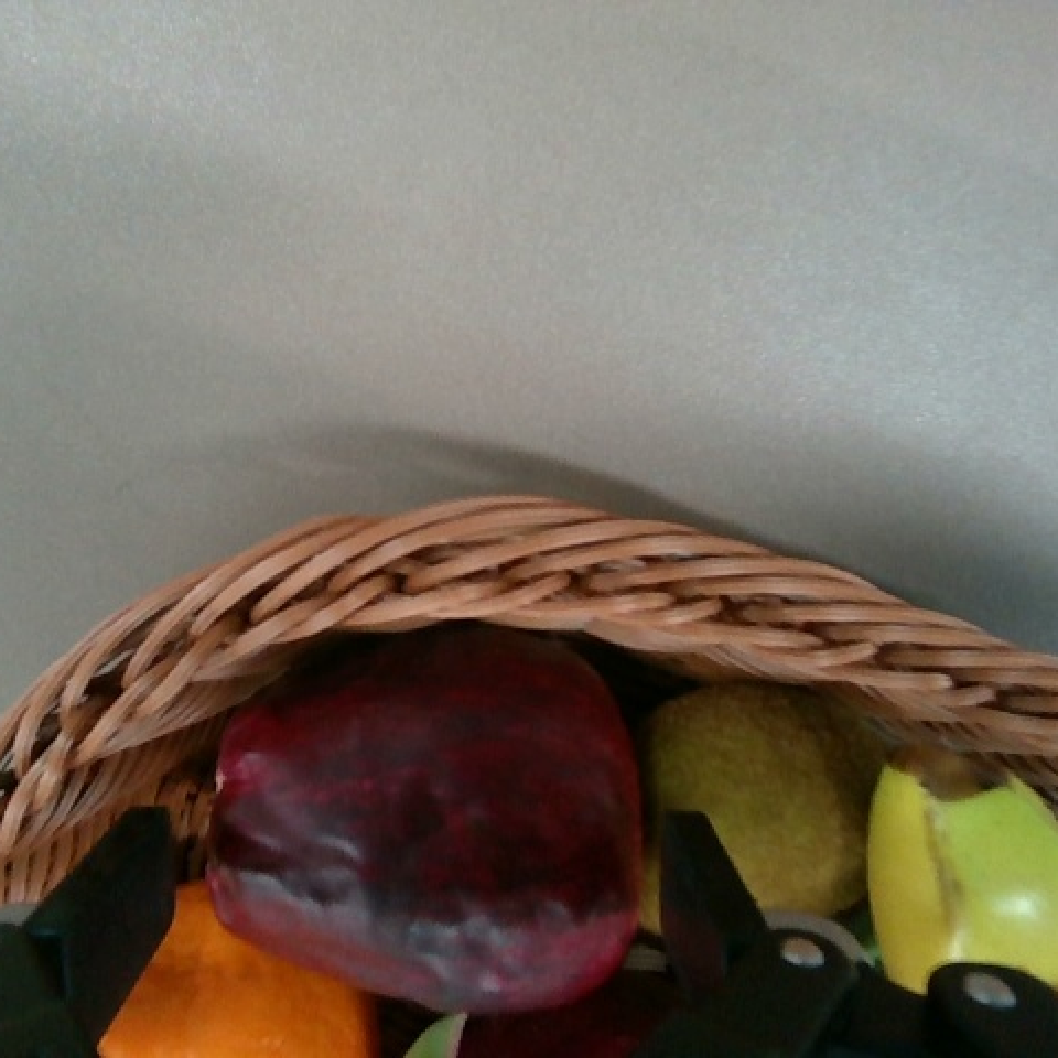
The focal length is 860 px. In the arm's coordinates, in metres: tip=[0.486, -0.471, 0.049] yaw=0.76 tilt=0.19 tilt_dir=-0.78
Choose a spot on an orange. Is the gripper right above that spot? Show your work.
Orange: pixel (234, 992)
Going straight down, the gripper lands at: (416, 861)
Offset right in the image ≈ -0.033 m
Offset up in the image ≈ -0.018 m
Image right, in the arm's axes = (cos(yaw), sin(yaw)) = (cos(0.76), sin(0.76)) = (0.725, 0.689)
Image up, in the arm's axes = (-sin(yaw), cos(yaw)) = (-0.689, 0.725)
Move = offset right · image right + offset up · image up = -0.033 · (0.725, 0.689) + (-0.018) · (-0.689, 0.725) = (-0.012, -0.036) m
New position = tip + move = (0.486, -0.471) + (-0.012, -0.036) = (0.474, -0.507) m
Length of the move = √((-0.012)² + (-0.036)²) = 0.038 m
Lined up (within 0.02 m)? 0.038 ≥ 0.02, so no
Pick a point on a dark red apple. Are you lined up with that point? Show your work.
Dark red apple: pixel (419, 803)
Going straight down, the gripper lands at: (416, 861)
Offset right in the image ≈ 0.003 m
Offset up in the image ≈ 0.028 m
Image right, in the arm's axes = (cos(yaw), sin(yaw)) = (cos(0.76), sin(0.76)) = (0.725, 0.689)
Image up, in the arm's axes = (-sin(yaw), cos(yaw)) = (-0.689, 0.725)
Move = offset right · image right + offset up · image up = 0.003 · (0.725, 0.689) + 0.028 · (-0.689, 0.725) = (-0.017, 0.022) m
New position = tip + move = (0.486, -0.471) + (-0.017, 0.022) = (0.469, -0.449) m
Length of the move = √((-0.017)² + 0.022²) = 0.028 m
Lined up (within 0.02 m)? 0.028 ≥ 0.02, so no
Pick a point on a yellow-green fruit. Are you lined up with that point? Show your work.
Yellow-green fruit: pixel (772, 774)
Going straight down, the gripper lands at: (416, 861)
Offset right in the image ≈ 0.066 m
Offset up in the image ≈ 0.020 m
Image right, in the arm's axes = (cos(yaw), sin(yaw)) = (cos(0.76), sin(0.76)) = (0.725, 0.689)
Image up, in the arm's axes = (-sin(yaw), cos(yaw)) = (-0.689, 0.725)
Move = offset right · image right + offset up · image up = 0.066 · (0.725, 0.689) + 0.020 · (-0.689, 0.725) = (0.034, 0.060) m
New position = tip + move = (0.486, -0.471) + (0.034, 0.060) = (0.520, -0.411) m
Length of the move = √(0.034² + 0.060²) = 0.069 m
Lined up (within 0.02 m)? 0.069 ≥ 0.02, so no
